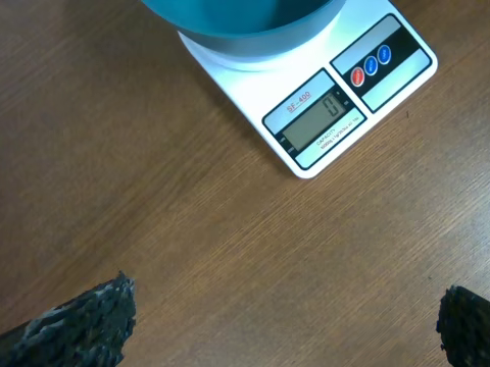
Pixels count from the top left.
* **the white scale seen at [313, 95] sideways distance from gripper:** 0.018 metres to the right
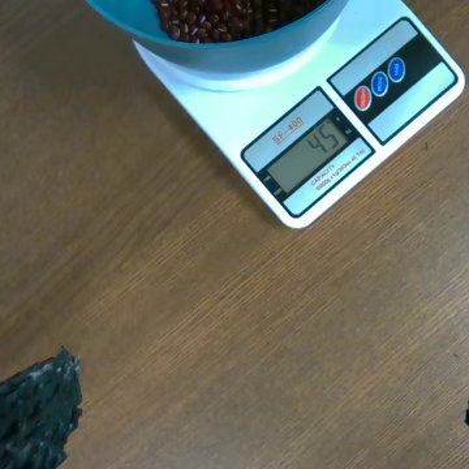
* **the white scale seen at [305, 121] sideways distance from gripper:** 0.015 metres to the right
